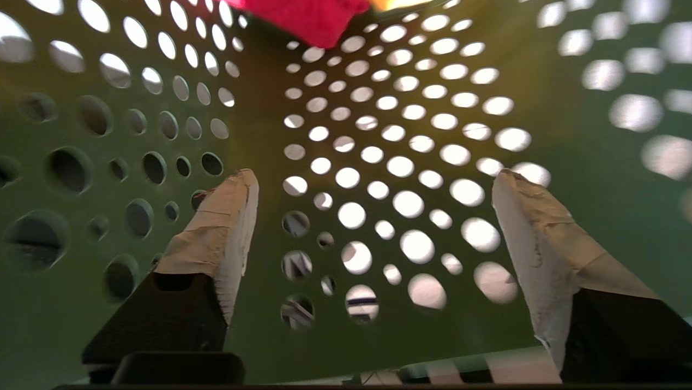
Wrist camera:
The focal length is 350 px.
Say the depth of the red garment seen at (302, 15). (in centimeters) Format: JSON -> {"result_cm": 29.2}
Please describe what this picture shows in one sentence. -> The picture shows two tape-wrapped gripper fingers in front of a green surface perforated with many round holes, with a piece of red fabric at the top.
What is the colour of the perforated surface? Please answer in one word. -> Green
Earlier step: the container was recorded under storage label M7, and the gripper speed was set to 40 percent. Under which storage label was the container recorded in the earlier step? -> The container was recorded under storage label M7.
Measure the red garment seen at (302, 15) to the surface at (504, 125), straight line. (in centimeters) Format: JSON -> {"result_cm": 18.3}
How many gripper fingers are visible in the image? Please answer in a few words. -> Two gripper fingers
